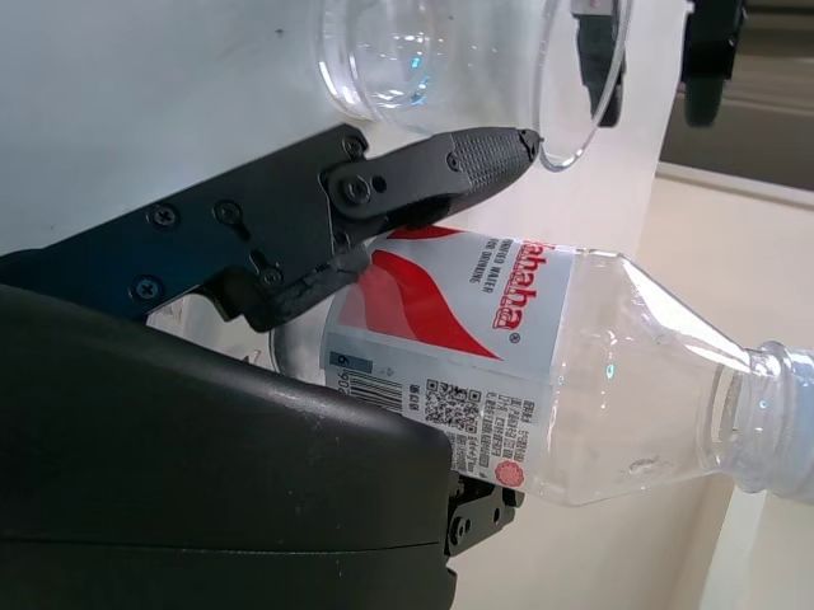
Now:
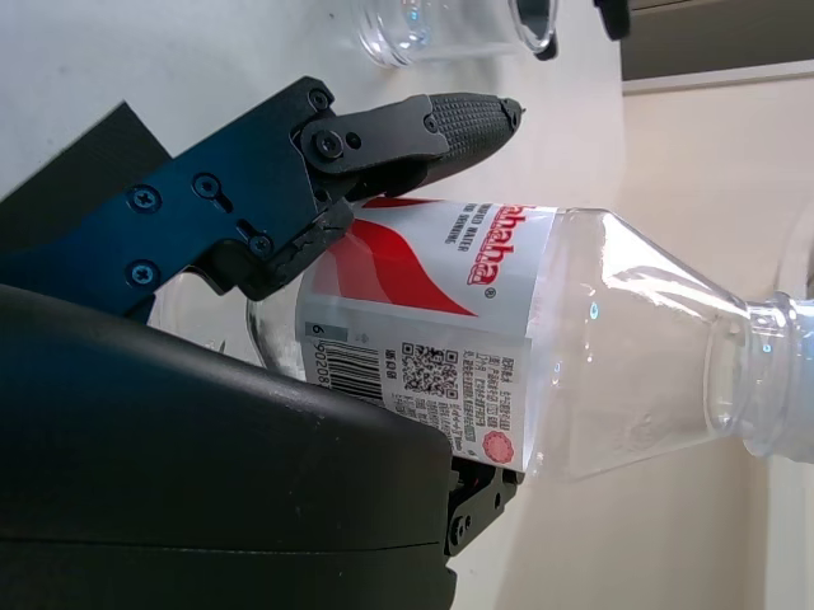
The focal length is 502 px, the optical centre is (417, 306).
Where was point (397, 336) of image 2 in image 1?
moved
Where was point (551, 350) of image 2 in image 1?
moved
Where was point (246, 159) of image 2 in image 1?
moved
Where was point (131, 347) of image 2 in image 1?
on the gripper
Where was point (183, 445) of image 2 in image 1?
on the gripper
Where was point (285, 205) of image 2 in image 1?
moved
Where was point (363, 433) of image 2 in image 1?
on the gripper
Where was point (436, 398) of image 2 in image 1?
moved
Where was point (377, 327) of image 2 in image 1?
moved
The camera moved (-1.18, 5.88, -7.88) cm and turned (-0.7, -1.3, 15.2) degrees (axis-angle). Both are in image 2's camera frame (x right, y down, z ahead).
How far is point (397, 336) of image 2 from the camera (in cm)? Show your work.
Match in image 1: it moved, so can't triangulate
Estimated depth ≈ 9.3 cm
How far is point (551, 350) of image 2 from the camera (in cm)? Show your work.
Match in image 1: it moved, so can't triangulate
Estimated depth ≈ 8.6 cm
